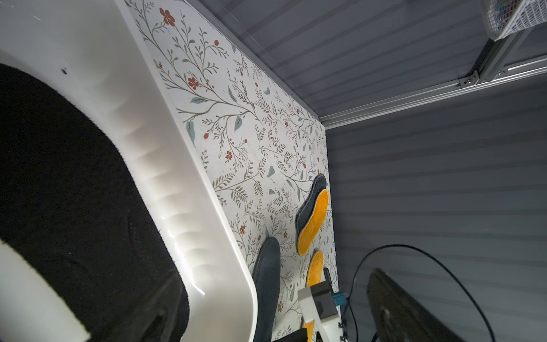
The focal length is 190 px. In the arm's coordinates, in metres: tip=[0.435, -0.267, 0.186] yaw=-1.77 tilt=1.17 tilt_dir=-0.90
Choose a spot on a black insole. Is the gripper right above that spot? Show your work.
Black insole: pixel (77, 222)
Spot straight below the gripper: (144, 261)
Offset right in the image: about -0.048 m
Offset up in the image: about 0.028 m
Image right, in the arm's axes = (cos(yaw), sin(yaw)) = (cos(-1.77), sin(-1.77)) = (-0.198, -0.980)
Image up, in the arm's axes = (-sin(yaw), cos(yaw)) = (0.980, -0.198)
Move = offset right * image right + offset up * image up = -0.048 * (-0.198, -0.980) + 0.028 * (0.980, -0.198) = (0.037, 0.041) m
Target = tip + move = (0.435, -0.267) + (0.037, 0.041) = (0.472, -0.226) m
Distance to move = sqrt(0.037^2 + 0.041^2) = 0.055 m
Lined up (within 0.02 m)? 0.055 >= 0.02, so no
